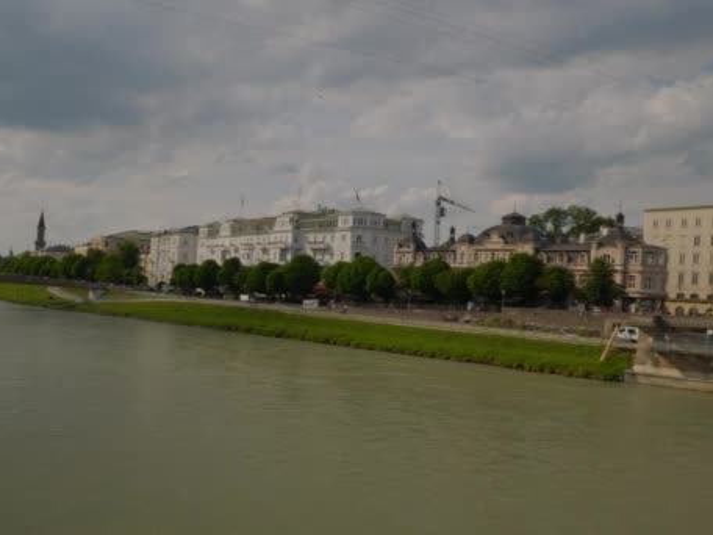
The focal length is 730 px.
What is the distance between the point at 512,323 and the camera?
53592mm

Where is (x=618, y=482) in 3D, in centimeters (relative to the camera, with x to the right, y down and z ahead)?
(694, 570, 1908)

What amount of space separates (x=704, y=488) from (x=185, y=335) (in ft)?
147

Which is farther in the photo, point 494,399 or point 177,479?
point 494,399

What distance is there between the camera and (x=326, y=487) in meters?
17.4

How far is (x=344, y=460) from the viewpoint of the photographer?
1973 cm

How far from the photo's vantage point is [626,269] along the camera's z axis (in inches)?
2984

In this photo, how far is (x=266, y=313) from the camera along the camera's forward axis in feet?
220

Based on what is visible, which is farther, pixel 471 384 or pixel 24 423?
pixel 471 384

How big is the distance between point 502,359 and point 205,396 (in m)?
21.0

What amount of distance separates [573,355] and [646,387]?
5409mm

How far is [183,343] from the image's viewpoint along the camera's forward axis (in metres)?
50.7

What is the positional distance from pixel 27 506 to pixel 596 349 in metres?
34.6

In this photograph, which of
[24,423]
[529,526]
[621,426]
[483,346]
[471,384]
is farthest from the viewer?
[483,346]

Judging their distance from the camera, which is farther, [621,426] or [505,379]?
[505,379]

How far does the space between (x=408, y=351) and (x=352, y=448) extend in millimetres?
27984

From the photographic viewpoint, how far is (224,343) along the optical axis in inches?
2059

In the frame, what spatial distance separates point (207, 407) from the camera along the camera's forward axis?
2629 centimetres

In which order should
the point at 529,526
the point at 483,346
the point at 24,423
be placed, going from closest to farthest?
the point at 529,526 < the point at 24,423 < the point at 483,346

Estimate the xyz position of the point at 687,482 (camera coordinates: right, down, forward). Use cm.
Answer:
(897, 584, 1949)

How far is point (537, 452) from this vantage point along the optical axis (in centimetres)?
2172

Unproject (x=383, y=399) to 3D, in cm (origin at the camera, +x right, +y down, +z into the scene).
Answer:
(112, 539, 2962)

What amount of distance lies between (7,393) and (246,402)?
8.76m
